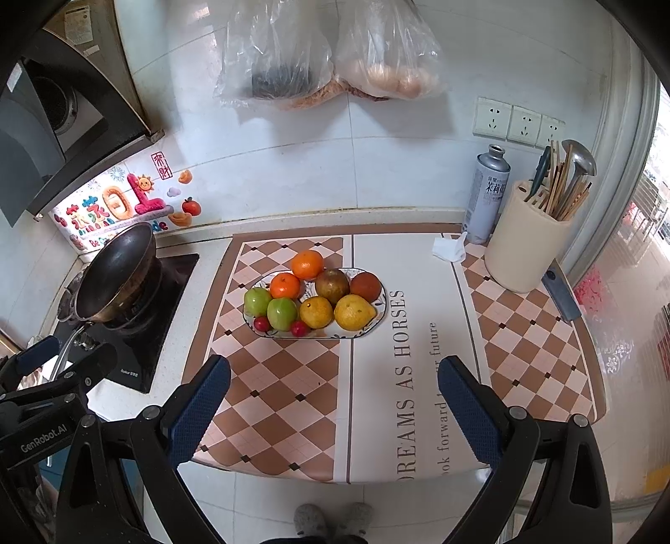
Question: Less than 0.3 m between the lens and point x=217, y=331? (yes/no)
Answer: no

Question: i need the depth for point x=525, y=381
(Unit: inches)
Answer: 13.8 in

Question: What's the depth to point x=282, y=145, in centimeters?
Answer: 48.7 cm

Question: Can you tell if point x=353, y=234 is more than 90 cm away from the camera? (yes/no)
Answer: no

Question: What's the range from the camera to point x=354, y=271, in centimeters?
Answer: 52.1 cm

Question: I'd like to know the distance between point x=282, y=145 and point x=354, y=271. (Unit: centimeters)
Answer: 31.2 cm

